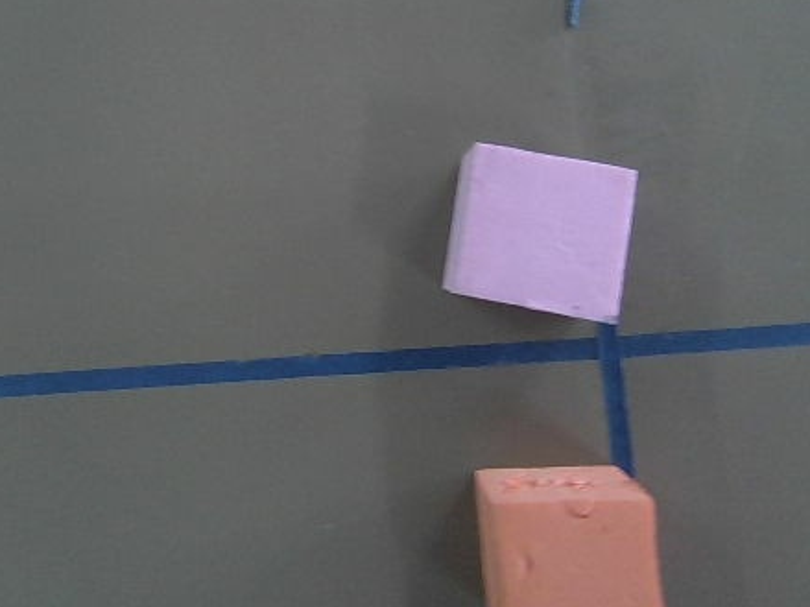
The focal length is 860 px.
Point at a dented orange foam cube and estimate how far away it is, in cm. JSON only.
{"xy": [567, 532], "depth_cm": 31.0}
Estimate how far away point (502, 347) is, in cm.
38.5
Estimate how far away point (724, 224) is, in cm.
38.5
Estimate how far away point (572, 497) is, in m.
0.315
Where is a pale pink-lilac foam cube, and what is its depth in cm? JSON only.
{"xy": [541, 222], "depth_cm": 32.9}
